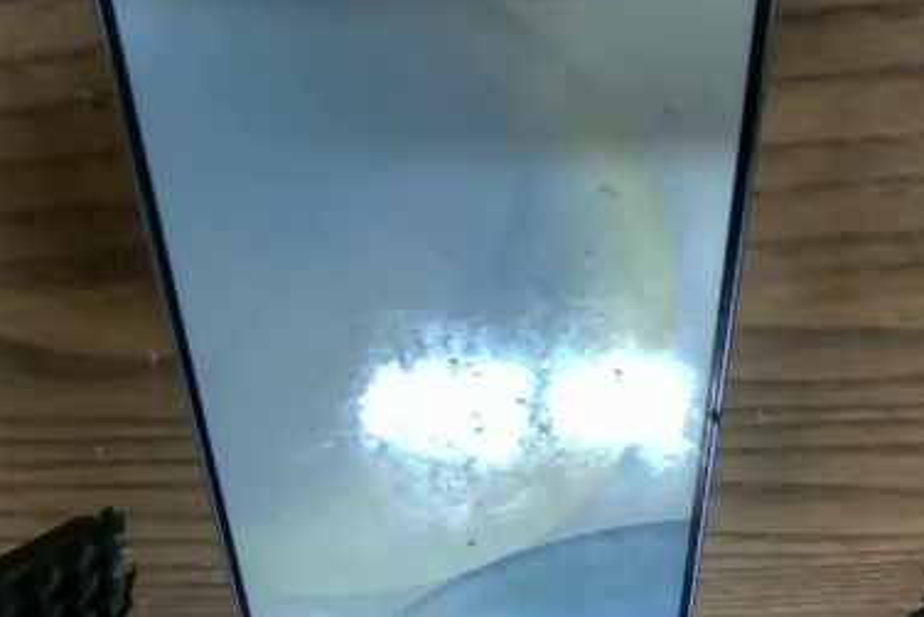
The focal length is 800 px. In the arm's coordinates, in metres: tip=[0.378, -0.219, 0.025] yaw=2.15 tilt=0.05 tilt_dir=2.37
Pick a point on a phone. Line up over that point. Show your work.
Phone: pixel (438, 25)
Where the gripper would land: (495, 447)
Offset right in the image ≈ -0.006 m
Offset up in the image ≈ 0.058 m
Image right, in the arm's axes = (cos(yaw), sin(yaw)) = (cos(2.15), sin(2.15)) = (-0.547, 0.837)
Image up, in the arm's axes = (-sin(yaw), cos(yaw)) = (-0.837, -0.547)
Move = offset right × image right + offset up × image up = -0.006 × (-0.547, 0.837) + 0.058 × (-0.837, -0.547) = (-0.045, -0.037) m
Goal = tip + move = (0.378, -0.219) + (-0.045, -0.037) = (0.333, -0.256) m
Distance to move = √((-0.045)² + (-0.037)²) = 0.058 m
Already lined up (within 0.02 m)? 0.058 ≥ 0.02, so no
